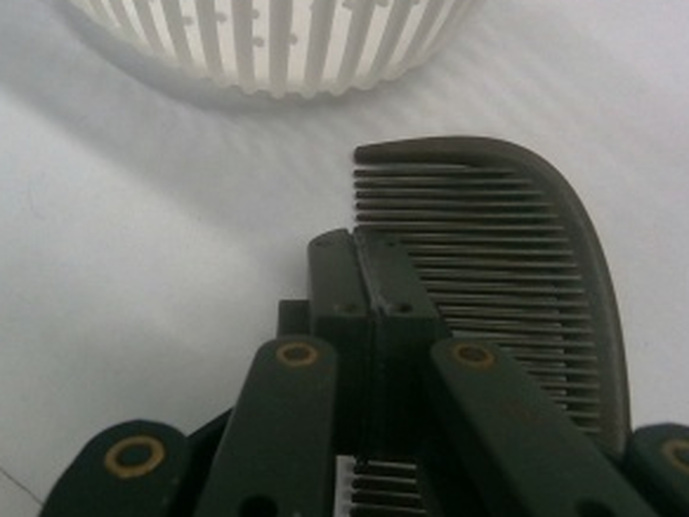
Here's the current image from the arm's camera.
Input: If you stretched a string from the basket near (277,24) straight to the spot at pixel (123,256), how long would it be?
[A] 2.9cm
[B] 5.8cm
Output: B
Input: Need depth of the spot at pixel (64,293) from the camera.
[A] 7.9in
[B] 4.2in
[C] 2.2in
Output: B
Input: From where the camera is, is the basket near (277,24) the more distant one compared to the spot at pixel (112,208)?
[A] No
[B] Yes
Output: A
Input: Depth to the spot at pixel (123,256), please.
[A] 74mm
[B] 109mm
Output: B
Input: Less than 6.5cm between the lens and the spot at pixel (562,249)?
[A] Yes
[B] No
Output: B
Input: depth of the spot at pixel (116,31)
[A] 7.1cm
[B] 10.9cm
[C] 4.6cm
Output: B
